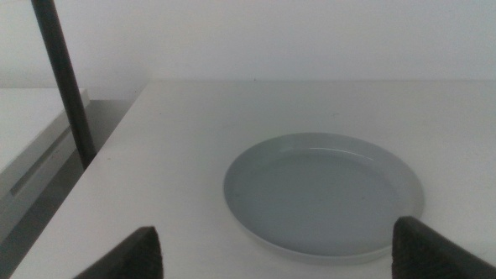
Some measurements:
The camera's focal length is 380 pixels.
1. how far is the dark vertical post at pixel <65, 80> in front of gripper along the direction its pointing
290 millimetres in the pointing direction.
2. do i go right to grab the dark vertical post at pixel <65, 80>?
No.
